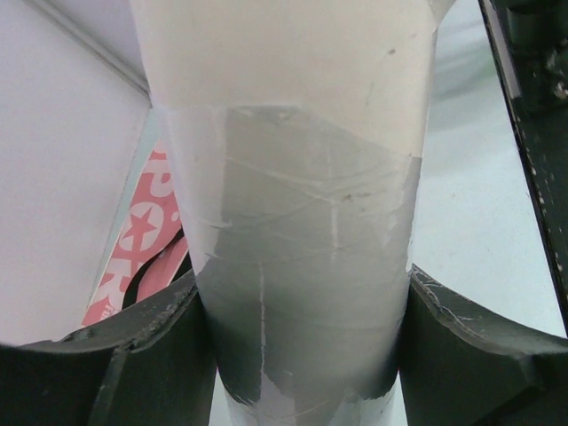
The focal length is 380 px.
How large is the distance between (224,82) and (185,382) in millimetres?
72

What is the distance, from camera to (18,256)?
2.137 feet

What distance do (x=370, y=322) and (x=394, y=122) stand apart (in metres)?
0.047

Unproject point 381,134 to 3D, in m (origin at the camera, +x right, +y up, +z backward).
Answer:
(0.017, 0.014, -0.067)

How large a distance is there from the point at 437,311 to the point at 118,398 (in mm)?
68

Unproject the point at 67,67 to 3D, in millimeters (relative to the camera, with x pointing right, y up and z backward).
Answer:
(-429, 289, -795)

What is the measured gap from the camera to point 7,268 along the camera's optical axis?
636 millimetres

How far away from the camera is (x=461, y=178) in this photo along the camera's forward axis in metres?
0.399

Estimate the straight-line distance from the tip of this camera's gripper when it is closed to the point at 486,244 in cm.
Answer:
27.8

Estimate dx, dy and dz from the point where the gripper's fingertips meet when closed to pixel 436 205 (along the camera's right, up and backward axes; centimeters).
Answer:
(15.6, 2.6, -25.5)

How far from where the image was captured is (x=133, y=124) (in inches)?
35.33

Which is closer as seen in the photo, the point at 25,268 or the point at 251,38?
the point at 251,38

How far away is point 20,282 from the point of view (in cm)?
64.6

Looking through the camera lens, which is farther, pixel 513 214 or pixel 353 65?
pixel 513 214

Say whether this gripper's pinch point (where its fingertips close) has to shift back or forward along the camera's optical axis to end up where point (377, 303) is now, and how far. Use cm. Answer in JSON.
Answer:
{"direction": "back", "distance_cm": 6.2}

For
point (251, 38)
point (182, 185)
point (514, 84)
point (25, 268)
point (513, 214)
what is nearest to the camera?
point (251, 38)

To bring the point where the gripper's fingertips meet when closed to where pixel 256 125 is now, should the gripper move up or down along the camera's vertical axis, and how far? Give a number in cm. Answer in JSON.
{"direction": "up", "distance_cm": 3.2}

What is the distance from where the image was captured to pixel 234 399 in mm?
114

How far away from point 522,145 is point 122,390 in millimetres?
431

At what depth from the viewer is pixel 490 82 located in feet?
1.412

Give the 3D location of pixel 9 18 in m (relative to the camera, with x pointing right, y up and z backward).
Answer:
(-0.488, 0.349, -0.725)

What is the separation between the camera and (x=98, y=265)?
0.753m

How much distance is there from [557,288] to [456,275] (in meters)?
0.085

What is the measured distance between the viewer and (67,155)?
0.757 meters

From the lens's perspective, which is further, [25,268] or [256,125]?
[25,268]

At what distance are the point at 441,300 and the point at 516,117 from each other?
389mm

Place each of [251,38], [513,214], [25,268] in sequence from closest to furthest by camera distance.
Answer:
1. [251,38]
2. [513,214]
3. [25,268]
